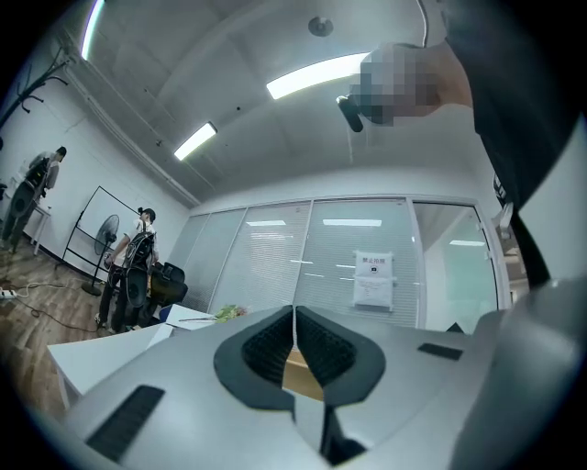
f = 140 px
The point at (314, 129) is how far from the camera?
A) 114 centimetres
B) 209 centimetres
B
What depth does the camera see the point at (393, 259) at?
A) 482 centimetres
B) 299 centimetres
C) 185 centimetres
D) 115 centimetres
D
Tell me how far into the scene the point at (302, 150) sits, measured from the camera.
A) 55 centimetres
B) 117 centimetres
C) 250 centimetres
C
The point at (263, 128) or the point at (392, 240), farther from camera?
A) the point at (392, 240)
B) the point at (263, 128)
B
Check which of the point at (331, 273) and the point at (171, 235) is farther from the camera.
A) the point at (331, 273)
B) the point at (171, 235)
B
How long would a straight line from the point at (314, 129) to the point at (393, 259) be?
A) 502 centimetres
B) 237 centimetres
B
